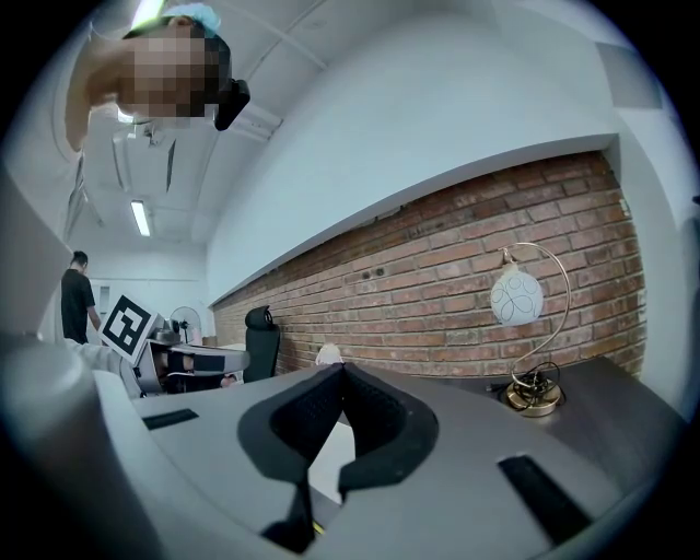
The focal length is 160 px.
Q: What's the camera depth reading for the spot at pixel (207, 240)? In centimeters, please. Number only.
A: 328.9
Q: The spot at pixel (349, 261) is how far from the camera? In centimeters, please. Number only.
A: 79.2
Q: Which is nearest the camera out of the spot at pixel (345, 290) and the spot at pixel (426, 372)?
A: spot at pixel (426, 372)
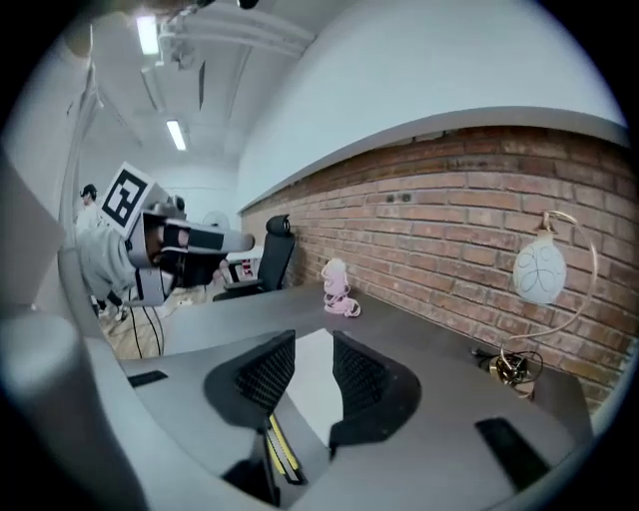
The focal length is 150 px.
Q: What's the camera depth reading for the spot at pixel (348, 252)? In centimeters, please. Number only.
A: 79.0
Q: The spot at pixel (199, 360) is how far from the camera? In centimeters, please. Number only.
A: 26.6
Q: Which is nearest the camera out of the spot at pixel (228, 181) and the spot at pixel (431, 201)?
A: spot at pixel (431, 201)
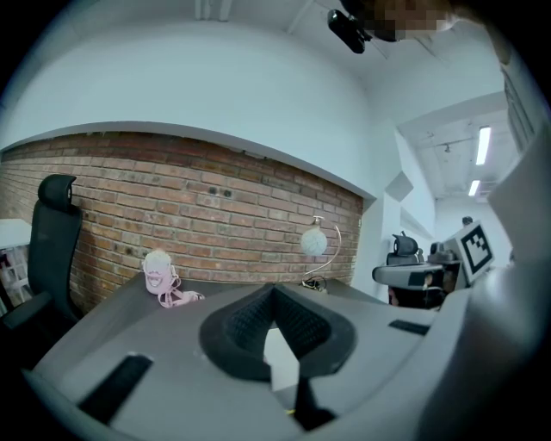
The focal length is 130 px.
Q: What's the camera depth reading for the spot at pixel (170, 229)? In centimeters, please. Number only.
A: 49.8
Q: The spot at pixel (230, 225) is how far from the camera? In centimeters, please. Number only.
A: 60.7
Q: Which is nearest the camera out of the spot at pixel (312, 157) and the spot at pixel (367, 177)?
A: spot at pixel (312, 157)
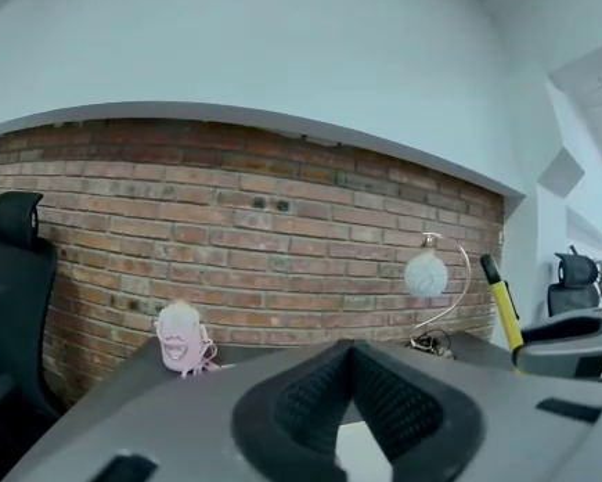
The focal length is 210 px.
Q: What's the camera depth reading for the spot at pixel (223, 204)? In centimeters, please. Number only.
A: 62.8
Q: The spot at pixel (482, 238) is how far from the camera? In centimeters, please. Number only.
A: 72.2
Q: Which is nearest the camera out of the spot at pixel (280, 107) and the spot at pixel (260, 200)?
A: spot at pixel (280, 107)
